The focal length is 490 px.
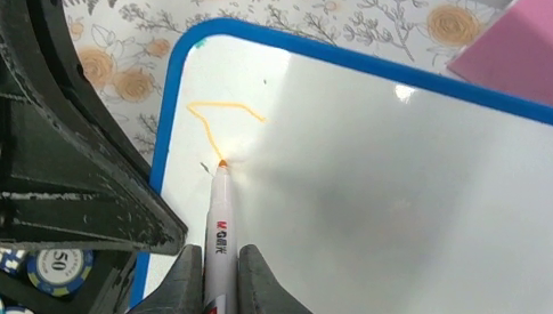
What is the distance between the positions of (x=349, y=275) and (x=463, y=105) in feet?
0.265

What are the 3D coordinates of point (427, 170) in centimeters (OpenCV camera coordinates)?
(5.3, 0.5, 18.4)

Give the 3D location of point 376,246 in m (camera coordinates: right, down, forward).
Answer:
(0.039, 0.036, 0.199)

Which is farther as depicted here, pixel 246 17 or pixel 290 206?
pixel 246 17

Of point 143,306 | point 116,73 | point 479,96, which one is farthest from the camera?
point 116,73

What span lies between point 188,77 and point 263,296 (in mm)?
108

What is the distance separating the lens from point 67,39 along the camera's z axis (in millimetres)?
195

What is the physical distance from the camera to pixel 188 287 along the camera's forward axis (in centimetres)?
10.5

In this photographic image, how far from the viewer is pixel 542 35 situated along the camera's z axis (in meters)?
0.310

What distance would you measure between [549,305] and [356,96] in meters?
0.111

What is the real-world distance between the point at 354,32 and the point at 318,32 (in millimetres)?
28

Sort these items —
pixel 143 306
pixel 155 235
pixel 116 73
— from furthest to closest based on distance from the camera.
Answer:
pixel 116 73 → pixel 155 235 → pixel 143 306

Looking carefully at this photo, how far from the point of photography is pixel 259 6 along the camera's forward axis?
0.419 meters

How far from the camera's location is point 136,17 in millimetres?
410

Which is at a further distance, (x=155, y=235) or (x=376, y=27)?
(x=376, y=27)

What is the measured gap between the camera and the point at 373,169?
18.7 centimetres

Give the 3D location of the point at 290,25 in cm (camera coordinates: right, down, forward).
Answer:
(1.0, -10.5, 41.2)

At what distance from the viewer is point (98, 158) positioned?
0.588ft

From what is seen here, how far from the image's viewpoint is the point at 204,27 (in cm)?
18.0

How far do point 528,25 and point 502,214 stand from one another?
6.77 inches

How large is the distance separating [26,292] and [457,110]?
0.243 m

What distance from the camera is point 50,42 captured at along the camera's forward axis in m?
0.182

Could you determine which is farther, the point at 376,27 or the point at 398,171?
the point at 376,27
